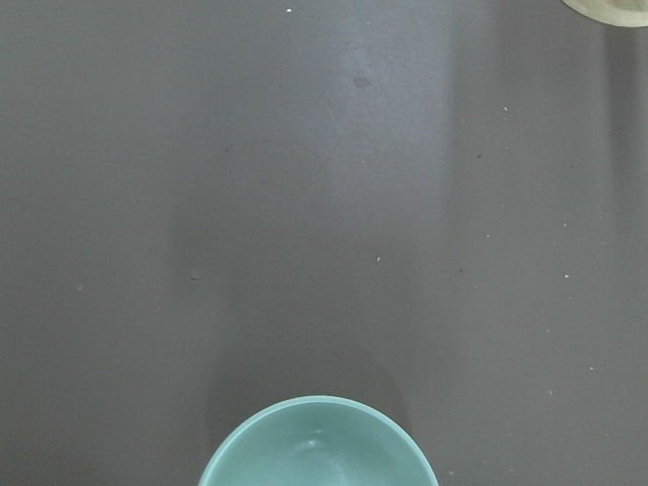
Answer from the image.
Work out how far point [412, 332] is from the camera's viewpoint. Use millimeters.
322

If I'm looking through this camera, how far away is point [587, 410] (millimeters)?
316

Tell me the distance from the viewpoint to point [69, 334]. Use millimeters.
313

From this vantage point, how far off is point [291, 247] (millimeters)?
329

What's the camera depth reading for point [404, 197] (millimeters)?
339

